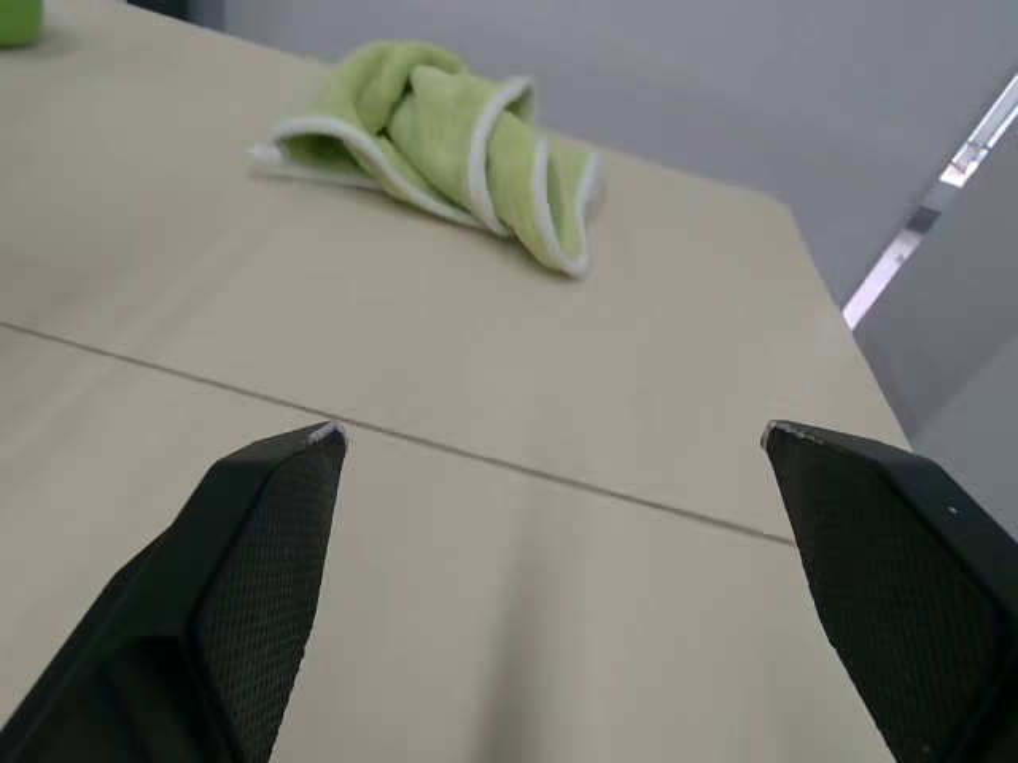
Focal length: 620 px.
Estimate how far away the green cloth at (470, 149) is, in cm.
36.5
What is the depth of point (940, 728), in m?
0.062
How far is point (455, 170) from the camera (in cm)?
35.3
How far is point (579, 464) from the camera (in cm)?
24.9
